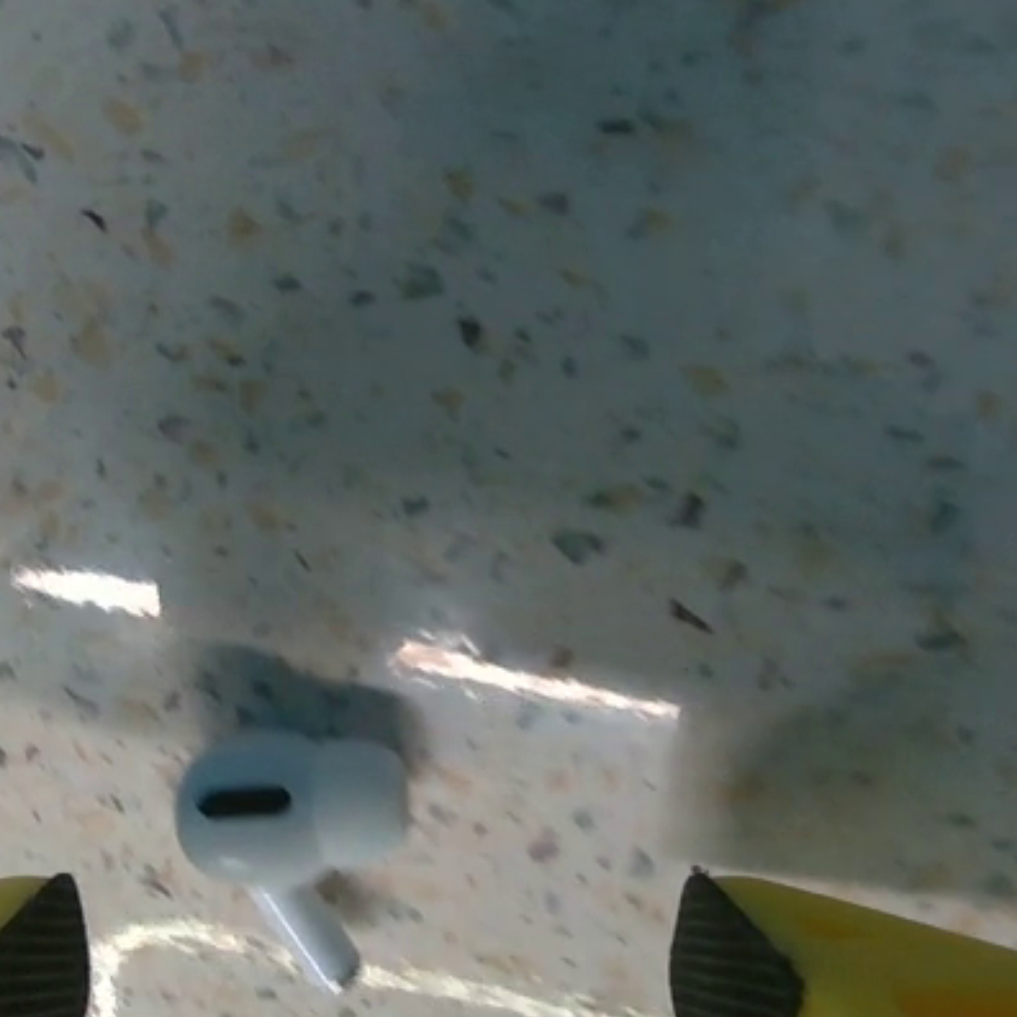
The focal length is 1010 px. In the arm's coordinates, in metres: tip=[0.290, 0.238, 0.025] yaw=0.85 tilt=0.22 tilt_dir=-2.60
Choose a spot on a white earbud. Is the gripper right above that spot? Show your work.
White earbud: pixel (276, 807)
Going straight down, the gripper lands at: (404, 834)
Offset right in the image ≈ -0.011 m
Offset up in the image ≈ 0.011 m
Image right, in the arm's axes = (cos(yaw), sin(yaw)) = (cos(0.85), sin(0.85)) = (0.660, 0.751)
Image up, in the arm's axes = (-sin(yaw), cos(yaw)) = (-0.751, 0.660)
Move = offset right * image right + offset up * image up = -0.011 * (0.660, 0.751) + 0.011 * (-0.751, 0.660) = (-0.016, -0.001) m
New position = tip + move = (0.290, 0.238) + (-0.016, -0.001) = (0.274, 0.237) m
Distance to move = sqrt((-0.016)^2 + (-0.001)^2) = 0.016 m
Lined up (within 0.02 m)? 0.016 < 0.02, so yes
